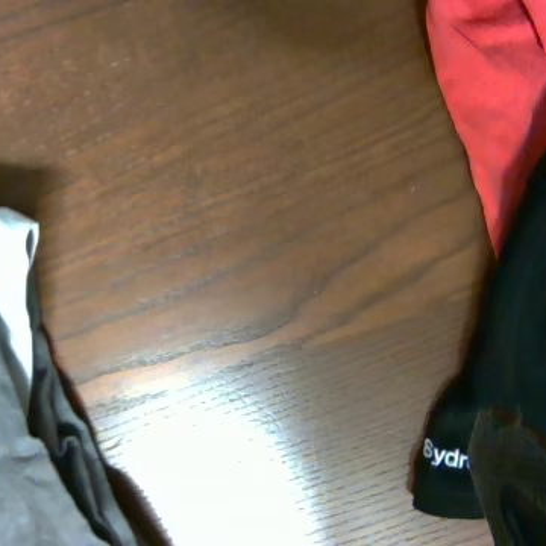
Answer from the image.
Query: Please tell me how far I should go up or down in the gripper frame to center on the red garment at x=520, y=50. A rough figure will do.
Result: The red garment is 7 centimetres up.
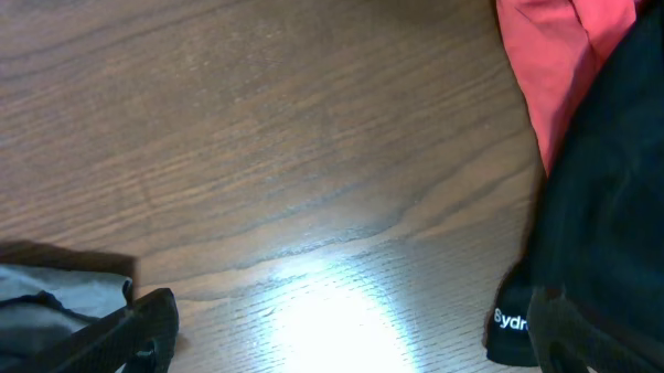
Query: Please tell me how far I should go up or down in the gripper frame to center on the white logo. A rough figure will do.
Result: The white logo is 12 centimetres down.
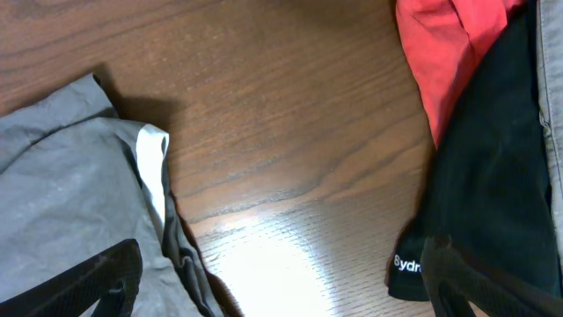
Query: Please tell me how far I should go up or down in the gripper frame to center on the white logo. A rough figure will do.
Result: The white logo is 12 centimetres down.
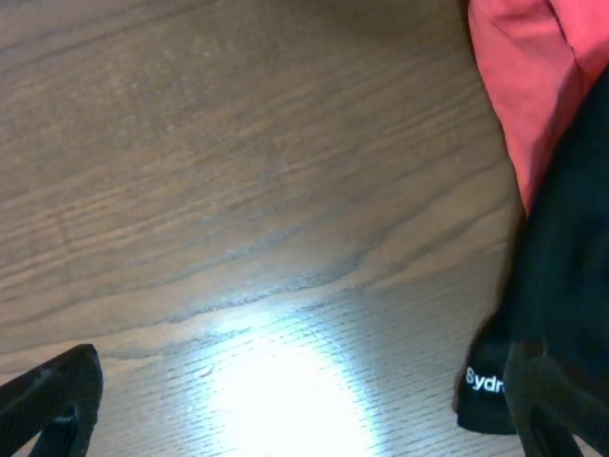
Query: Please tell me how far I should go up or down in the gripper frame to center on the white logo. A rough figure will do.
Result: The white logo is 12 centimetres down.
